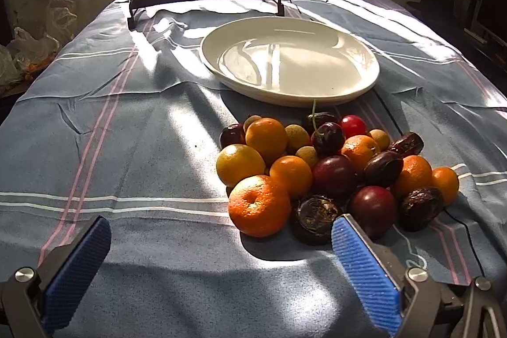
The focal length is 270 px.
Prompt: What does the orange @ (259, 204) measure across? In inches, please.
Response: 1.7 inches

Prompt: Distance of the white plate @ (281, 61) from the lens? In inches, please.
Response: 15.2 inches

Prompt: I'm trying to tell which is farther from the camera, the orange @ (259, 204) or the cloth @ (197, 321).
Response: the orange

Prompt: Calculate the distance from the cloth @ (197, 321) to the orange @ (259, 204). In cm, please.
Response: 8.9 centimeters

